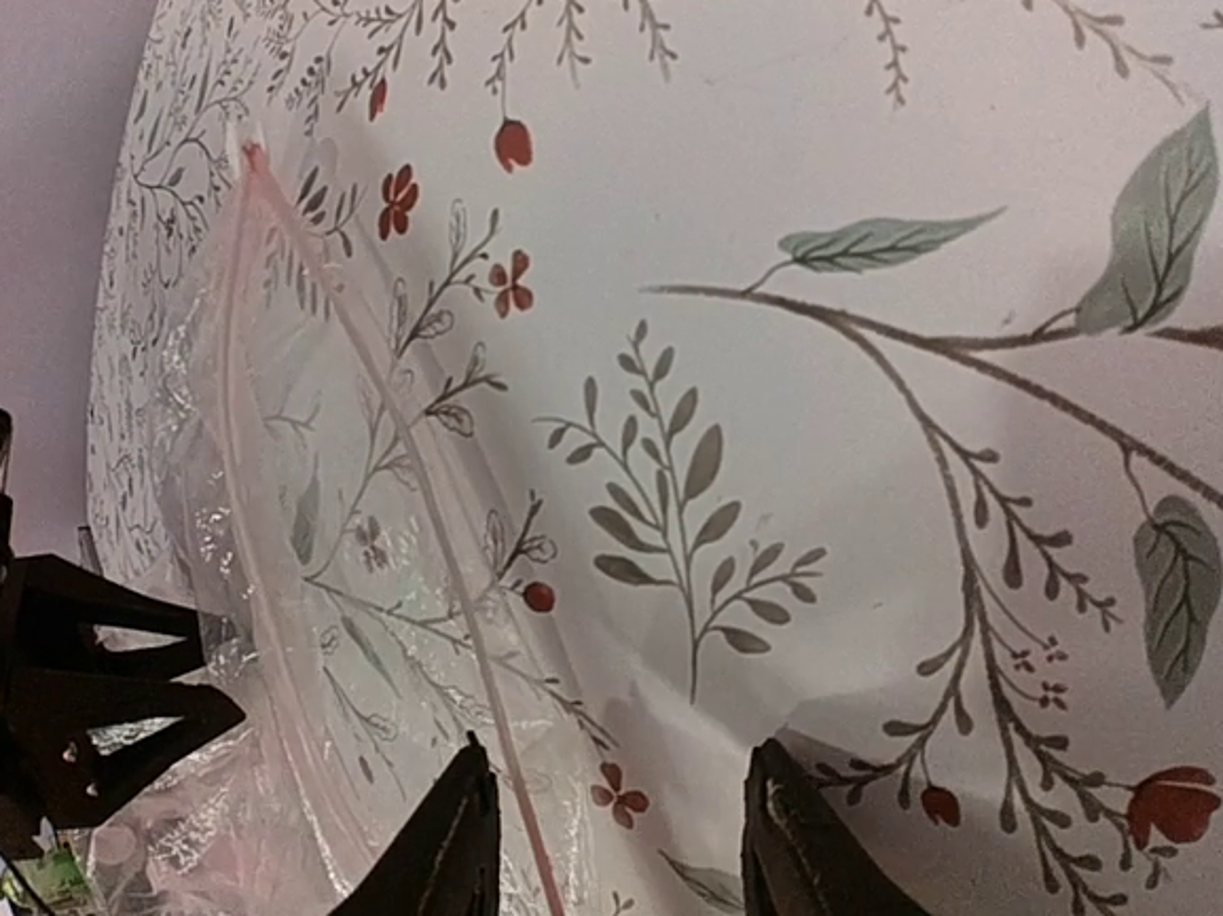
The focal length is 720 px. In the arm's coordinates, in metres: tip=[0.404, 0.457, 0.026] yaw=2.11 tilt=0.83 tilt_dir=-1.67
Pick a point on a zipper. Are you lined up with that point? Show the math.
Zipper: pixel (472, 629)
Going straight down, the gripper lands at: (681, 737)
Gap right in the picture ≈ -0.050 m
Gap up in the picture ≈ 0.009 m
Picture right, in the arm's axes = (cos(yaw), sin(yaw)) = (cos(2.11), sin(2.11)) = (-0.513, 0.858)
Picture up, in the arm's axes = (-sin(yaw), cos(yaw)) = (-0.858, -0.513)
Move = gap right · picture right + gap up · picture up = -0.050 · (-0.513, 0.858) + 0.009 · (-0.858, -0.513) = (0.018, -0.048) m
New position = tip + move = (0.404, 0.457) + (0.018, -0.048) = (0.422, 0.409) m
Distance to move = √(0.018² + (-0.048)²) = 0.051 m
Lined up (within 0.02 m)? 0.051 ≥ 0.02, so no
